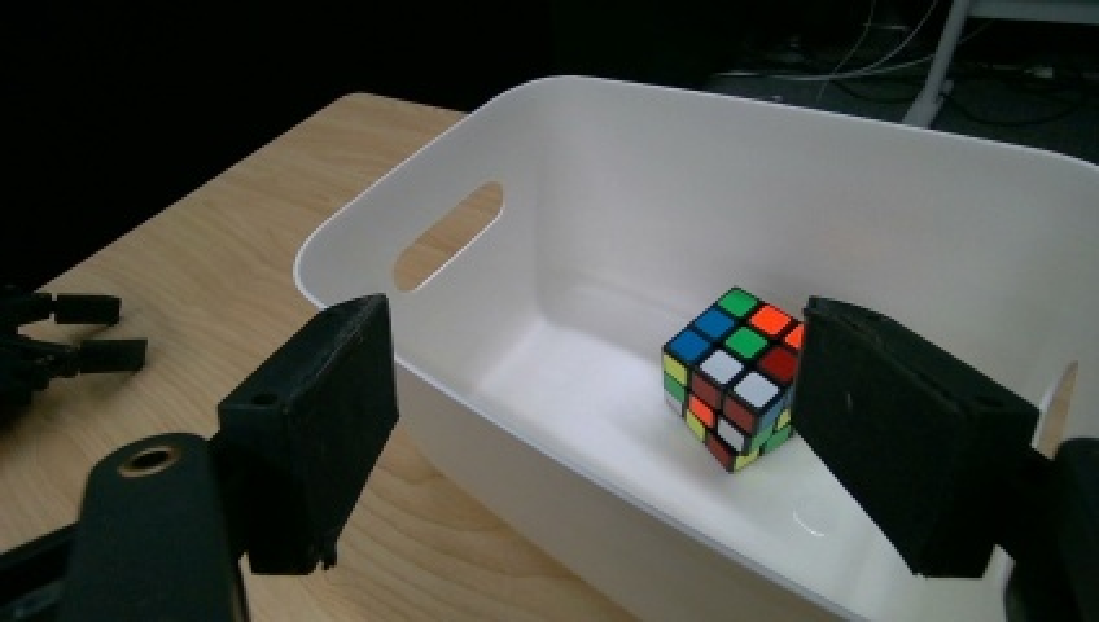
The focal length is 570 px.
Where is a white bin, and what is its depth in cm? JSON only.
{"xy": [685, 193], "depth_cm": 30.0}
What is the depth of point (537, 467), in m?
0.162
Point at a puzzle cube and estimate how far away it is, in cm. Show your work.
Pixel: (729, 356)
Edges: (696, 317), (792, 432)
Size in the image = √((792 − 696)² + (432 − 317)²) = 150 px
Real size ≈ 7.5 cm
Depth = focal length × real size ÷ size in the image = 570 × 7.5 ÷ 150 = 28.5 cm
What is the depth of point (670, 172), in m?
0.297
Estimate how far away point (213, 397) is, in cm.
38.8
